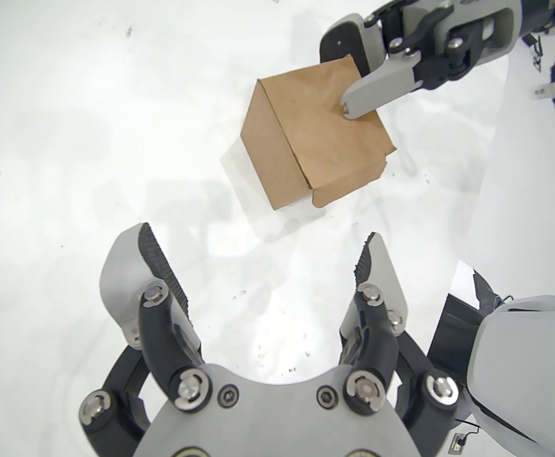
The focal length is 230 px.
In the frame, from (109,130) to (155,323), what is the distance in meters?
0.20

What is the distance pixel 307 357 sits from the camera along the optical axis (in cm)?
22.5

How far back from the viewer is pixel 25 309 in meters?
0.16

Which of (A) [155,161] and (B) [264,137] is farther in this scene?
(A) [155,161]

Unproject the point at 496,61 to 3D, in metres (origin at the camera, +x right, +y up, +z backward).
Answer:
(0.389, 0.298, -0.381)

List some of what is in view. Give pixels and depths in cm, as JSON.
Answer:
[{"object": "carton", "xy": [314, 133], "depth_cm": 16.1}]

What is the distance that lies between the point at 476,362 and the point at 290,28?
532 mm

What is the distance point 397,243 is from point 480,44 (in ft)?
0.63

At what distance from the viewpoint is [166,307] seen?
0.07 meters

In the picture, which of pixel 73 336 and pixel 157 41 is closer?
pixel 73 336

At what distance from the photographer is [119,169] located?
19.3cm

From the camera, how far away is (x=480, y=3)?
0.12 meters

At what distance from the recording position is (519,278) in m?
1.49

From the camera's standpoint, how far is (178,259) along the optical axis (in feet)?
0.65

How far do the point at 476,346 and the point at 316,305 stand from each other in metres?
0.33

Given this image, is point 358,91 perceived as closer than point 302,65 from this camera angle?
Yes

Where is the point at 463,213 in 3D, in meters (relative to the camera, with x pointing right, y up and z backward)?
(0.256, 0.021, -0.311)

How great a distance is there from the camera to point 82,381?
0.17 metres
